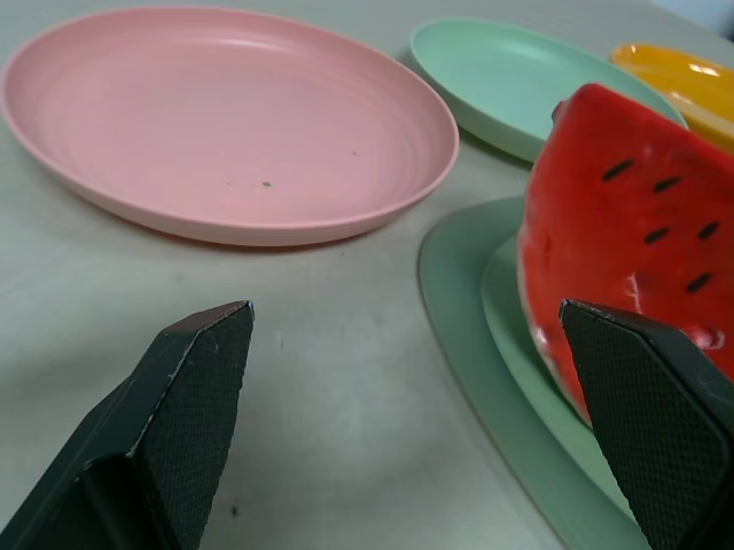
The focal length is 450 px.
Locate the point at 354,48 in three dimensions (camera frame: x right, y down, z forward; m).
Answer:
(-0.007, -0.135, 0.266)

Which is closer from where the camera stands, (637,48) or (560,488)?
(560,488)

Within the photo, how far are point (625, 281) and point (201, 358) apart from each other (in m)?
0.116

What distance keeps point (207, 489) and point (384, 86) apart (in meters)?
0.240

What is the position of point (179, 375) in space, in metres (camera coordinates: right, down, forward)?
(-0.028, 0.015, 0.067)

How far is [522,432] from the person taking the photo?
142 mm

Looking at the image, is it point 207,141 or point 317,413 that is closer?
point 317,413

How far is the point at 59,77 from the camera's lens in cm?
20.9

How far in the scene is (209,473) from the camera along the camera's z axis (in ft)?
0.251

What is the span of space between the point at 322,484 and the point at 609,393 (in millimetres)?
77

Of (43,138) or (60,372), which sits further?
(43,138)

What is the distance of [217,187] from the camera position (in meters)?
0.190

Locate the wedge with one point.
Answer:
[642, 241]

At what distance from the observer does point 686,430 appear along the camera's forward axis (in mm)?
61

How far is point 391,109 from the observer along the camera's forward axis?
25.6 cm

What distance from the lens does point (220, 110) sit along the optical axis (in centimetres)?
23.1

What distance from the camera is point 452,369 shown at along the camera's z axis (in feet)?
0.508

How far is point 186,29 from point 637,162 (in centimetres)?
25.8
